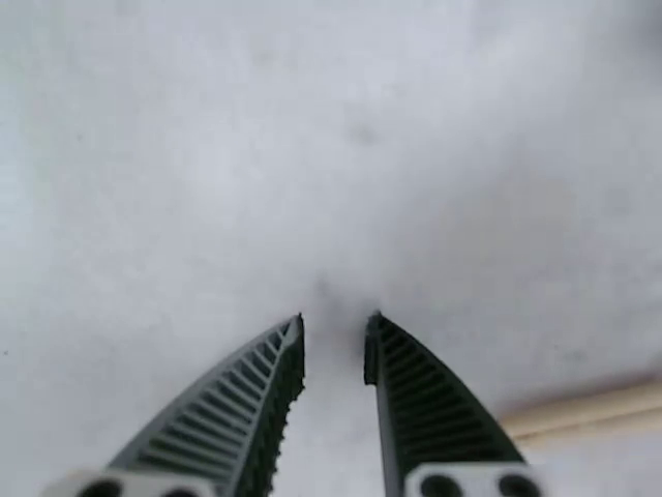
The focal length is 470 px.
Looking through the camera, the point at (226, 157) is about 142 millimeters away.
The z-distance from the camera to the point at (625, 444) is 141 millimeters.
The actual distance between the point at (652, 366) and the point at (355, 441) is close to 92 millimeters.
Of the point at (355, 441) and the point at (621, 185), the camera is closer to the point at (621, 185).
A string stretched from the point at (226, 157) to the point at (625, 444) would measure 149 millimeters.
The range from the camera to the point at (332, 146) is 138 millimeters.
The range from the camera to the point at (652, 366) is 135 millimeters.
